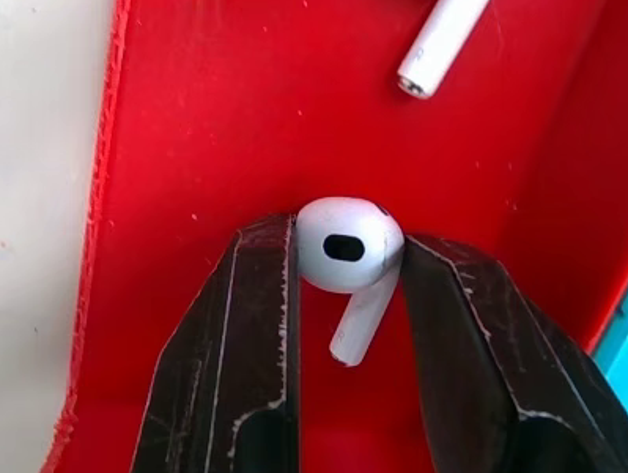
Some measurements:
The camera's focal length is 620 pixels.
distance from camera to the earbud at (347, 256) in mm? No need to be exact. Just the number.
90

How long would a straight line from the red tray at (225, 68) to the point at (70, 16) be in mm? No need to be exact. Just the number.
23

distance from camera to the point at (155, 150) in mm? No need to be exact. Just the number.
96

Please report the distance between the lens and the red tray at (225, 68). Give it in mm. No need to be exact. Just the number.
92

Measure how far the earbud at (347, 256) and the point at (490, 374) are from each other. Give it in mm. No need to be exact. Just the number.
30

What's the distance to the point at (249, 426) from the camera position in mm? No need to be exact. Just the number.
58

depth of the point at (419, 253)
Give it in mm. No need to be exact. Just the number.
90

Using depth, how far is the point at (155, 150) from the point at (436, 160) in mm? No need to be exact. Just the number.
45

